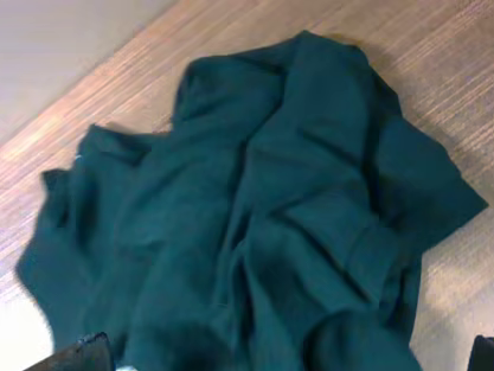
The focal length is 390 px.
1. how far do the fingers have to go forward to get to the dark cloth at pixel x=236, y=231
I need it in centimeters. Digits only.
10.4
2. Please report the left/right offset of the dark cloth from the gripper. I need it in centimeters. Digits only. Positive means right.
-3.3
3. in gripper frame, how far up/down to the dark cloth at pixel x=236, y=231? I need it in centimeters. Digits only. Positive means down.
2.1
